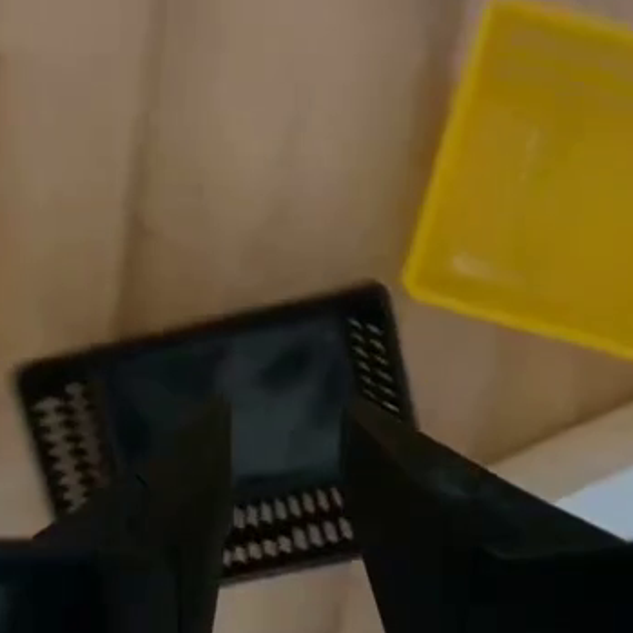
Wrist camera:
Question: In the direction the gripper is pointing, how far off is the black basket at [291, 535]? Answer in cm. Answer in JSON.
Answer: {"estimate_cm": 12.8}

